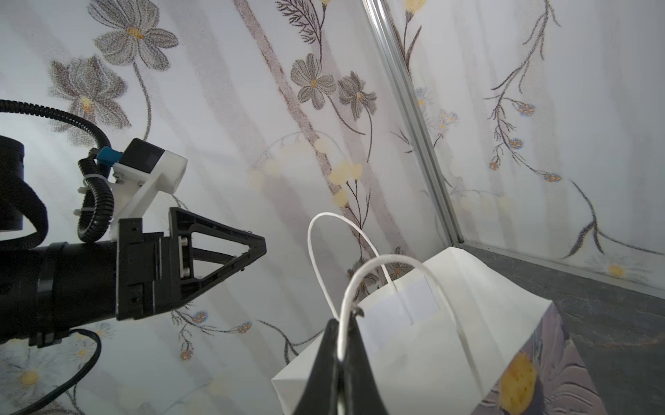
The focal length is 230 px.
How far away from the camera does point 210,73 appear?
1.359ft

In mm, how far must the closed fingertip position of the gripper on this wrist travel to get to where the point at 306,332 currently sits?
499

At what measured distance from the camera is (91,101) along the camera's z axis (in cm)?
35.0

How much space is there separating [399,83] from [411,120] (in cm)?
8.7

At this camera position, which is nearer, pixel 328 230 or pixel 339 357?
pixel 339 357

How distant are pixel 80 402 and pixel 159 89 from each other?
0.476 metres

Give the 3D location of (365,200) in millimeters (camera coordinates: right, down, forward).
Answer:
(60, 1, 575)

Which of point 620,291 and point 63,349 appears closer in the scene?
point 63,349

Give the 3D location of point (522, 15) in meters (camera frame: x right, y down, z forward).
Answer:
(0.275, -0.263, 0.357)

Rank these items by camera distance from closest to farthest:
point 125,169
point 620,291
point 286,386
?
point 286,386 → point 125,169 → point 620,291

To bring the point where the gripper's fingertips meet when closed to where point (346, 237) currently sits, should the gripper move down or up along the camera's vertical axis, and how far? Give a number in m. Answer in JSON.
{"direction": "down", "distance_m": 0.035}

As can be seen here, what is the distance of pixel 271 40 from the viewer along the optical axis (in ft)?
1.487

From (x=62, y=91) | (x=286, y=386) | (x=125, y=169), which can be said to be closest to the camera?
(x=286, y=386)

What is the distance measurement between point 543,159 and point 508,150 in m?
0.060

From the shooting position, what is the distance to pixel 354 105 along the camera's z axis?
541mm

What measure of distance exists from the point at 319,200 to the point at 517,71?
0.421 m

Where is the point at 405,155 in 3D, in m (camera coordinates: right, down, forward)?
(0.167, -0.107, 0.613)

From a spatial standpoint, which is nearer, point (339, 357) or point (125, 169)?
point (339, 357)

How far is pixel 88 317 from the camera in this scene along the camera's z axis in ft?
0.548

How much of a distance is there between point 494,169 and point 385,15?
40.2cm

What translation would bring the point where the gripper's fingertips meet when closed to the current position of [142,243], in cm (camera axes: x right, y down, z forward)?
(-14.3, -2.0, 7.6)

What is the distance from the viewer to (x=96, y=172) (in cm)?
19.5

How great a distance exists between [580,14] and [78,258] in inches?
23.25

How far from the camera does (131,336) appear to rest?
388mm

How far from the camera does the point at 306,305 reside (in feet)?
1.725

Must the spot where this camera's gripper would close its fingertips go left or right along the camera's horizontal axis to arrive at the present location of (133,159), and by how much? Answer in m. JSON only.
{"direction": "left", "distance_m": 0.186}

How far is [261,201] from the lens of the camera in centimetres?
46.9
